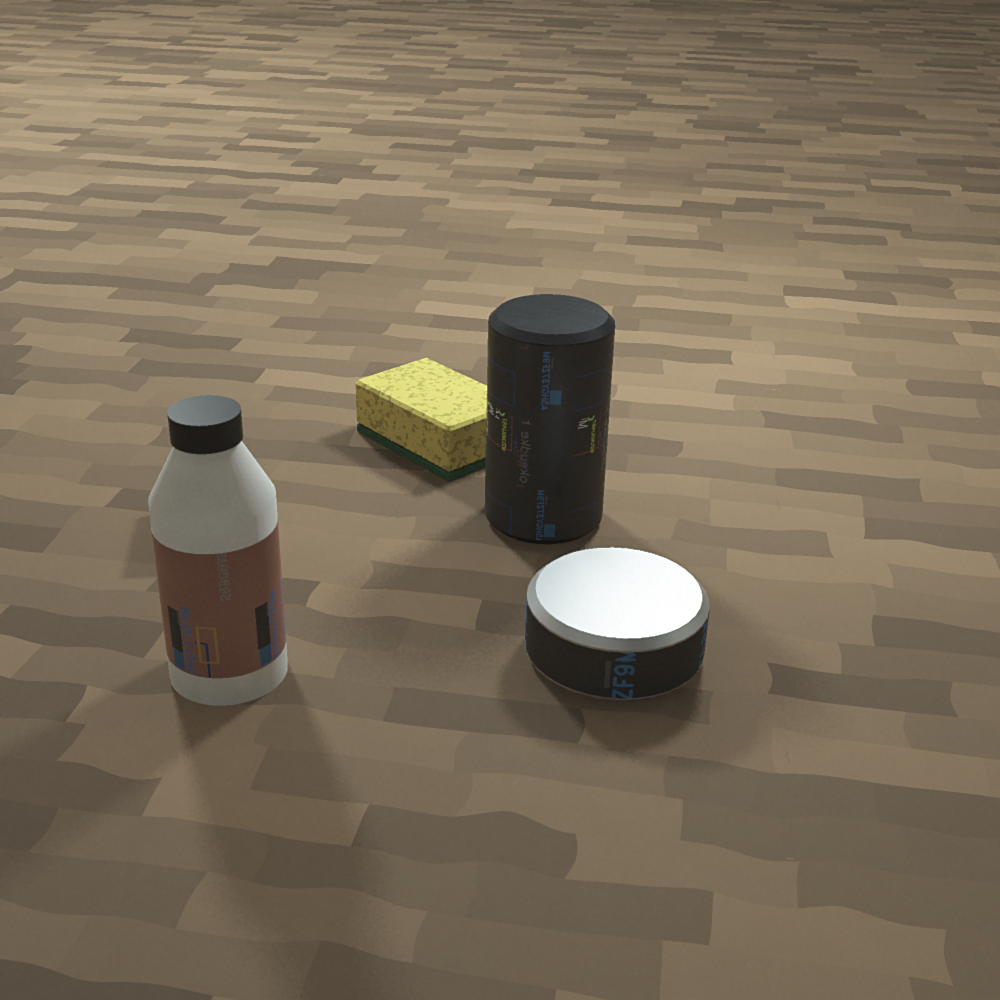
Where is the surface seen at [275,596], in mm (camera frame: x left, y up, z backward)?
(99, -43, -579)

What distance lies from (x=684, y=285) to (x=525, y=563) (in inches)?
18.25

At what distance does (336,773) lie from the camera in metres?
0.547

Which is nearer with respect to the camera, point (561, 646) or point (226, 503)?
point (226, 503)

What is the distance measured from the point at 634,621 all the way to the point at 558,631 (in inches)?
1.36

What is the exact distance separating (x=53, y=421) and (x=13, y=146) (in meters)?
0.729

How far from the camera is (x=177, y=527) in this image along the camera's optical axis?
543 mm

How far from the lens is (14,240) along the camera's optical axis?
1150mm

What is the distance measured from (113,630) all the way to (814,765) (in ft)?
1.092

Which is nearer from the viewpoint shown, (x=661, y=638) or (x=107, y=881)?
(x=107, y=881)

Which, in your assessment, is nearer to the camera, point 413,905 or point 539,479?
point 413,905

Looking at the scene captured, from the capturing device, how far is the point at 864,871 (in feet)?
1.654

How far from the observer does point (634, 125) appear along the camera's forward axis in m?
1.582

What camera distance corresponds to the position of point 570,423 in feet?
2.219

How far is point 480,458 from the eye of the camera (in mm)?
784

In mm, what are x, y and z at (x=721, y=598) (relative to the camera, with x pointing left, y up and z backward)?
(-113, -50, -671)

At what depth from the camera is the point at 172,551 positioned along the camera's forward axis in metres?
0.550

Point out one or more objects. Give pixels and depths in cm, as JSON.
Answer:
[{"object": "sponge", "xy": [426, 416], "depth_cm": 77.1}]
